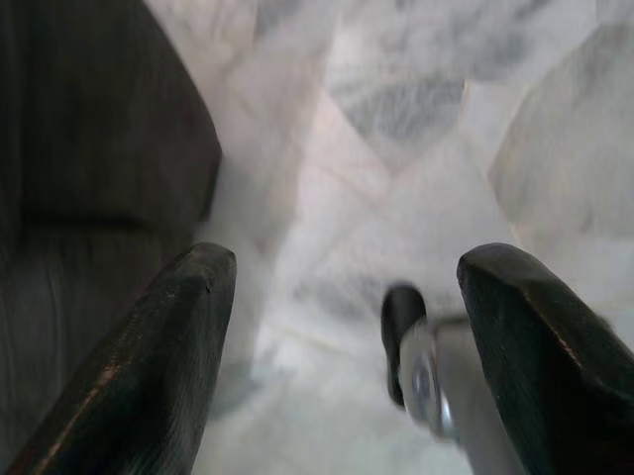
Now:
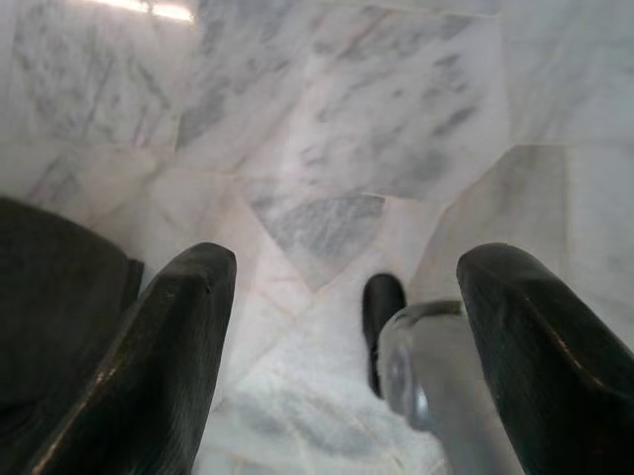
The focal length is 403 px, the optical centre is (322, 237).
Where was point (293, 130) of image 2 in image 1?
[372, 17]
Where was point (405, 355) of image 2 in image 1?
moved
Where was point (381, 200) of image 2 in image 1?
[461, 84]
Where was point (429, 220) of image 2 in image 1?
[510, 103]
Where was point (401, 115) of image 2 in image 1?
out of view
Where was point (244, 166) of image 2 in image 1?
[322, 54]
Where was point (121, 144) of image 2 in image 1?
[199, 36]
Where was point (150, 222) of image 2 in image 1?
[227, 111]
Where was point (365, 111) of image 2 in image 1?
out of view
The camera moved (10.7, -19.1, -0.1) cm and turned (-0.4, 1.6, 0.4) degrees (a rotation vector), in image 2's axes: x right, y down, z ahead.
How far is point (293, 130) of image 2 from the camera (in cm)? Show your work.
Match in image 1: (372, 17)
Lens distortion: small
Without the rotation = (372, 17) rotated by (0.4, -1.6, -0.4) degrees = (359, 14)
Disparity in y = 14 − 130 = -116 px
Pixels from centre = 14 − 237 = -223 px
Depth = (focal length × move down − pixels from centre × move ahead) / disparity = (403 × (-19.1) − (-223) × (-0.1)) / (-116) = (-7697.3 − 22.3) / (-116) = -7719.6 / (-116) = 66.5 cm
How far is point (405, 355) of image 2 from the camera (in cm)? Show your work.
Match in image 1: it moved, so can't triangulate
Depth ≈ 28.6 cm
